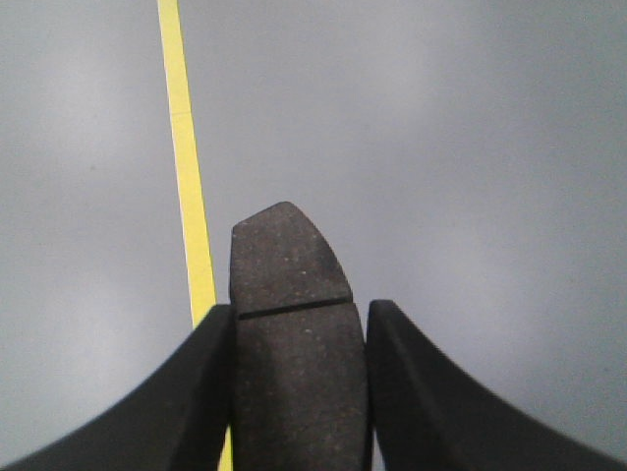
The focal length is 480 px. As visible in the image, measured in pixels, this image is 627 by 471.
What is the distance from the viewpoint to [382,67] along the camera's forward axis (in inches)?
54.97

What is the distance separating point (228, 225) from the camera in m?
1.171

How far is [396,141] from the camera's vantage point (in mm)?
1303

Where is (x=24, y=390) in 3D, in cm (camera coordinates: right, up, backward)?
(-58.7, -31.5, -99.3)

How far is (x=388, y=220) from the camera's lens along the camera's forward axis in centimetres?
121.3

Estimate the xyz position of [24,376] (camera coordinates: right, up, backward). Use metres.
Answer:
(-0.594, -0.288, -1.003)

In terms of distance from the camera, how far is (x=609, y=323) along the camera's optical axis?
1.168 metres

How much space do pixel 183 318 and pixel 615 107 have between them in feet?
4.378

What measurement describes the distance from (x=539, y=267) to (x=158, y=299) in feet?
2.965

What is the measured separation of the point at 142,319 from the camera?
3.502 feet

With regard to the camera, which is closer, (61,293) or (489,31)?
(61,293)

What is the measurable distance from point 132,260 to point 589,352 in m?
1.063

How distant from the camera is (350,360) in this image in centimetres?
11.3

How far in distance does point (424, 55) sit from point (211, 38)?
627 millimetres

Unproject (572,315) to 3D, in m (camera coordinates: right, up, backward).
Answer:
(0.606, -0.185, -1.168)

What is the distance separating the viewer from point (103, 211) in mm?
1150

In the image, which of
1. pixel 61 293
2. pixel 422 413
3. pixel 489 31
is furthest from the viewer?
pixel 489 31

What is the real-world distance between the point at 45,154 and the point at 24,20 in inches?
18.51

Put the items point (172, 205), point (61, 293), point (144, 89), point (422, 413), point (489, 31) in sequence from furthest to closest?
point (489, 31) → point (144, 89) → point (172, 205) → point (61, 293) → point (422, 413)

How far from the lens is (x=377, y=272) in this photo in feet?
3.805

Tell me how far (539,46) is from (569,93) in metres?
0.184

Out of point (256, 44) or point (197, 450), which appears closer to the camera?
point (197, 450)

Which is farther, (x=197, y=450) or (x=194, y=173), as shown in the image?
(x=194, y=173)
